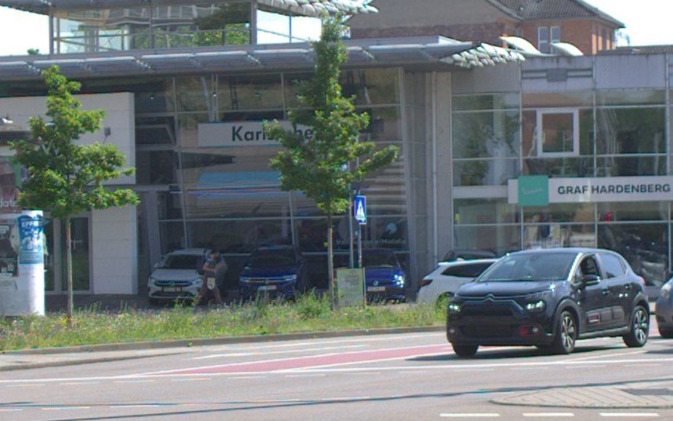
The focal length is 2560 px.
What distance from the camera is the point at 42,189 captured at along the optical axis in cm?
5338

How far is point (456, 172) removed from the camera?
3097 inches

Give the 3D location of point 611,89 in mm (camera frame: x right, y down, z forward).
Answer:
(8363, -3647, 78726)

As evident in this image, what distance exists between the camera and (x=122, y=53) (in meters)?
77.9

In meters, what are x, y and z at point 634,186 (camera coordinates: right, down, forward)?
(8.90, -0.68, 77.20)

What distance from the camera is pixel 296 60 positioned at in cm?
7600

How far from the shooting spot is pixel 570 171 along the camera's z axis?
254 ft

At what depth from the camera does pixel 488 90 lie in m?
78.5

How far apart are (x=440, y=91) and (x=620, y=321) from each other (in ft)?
141

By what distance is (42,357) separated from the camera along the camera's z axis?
37.7 meters

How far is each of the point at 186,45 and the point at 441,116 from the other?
8196 mm

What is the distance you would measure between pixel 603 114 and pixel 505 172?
3.44 m

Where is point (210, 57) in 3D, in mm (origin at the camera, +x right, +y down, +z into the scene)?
(-3726, -4490, 75415)

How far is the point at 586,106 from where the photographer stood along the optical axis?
255 feet

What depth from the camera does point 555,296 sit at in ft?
115
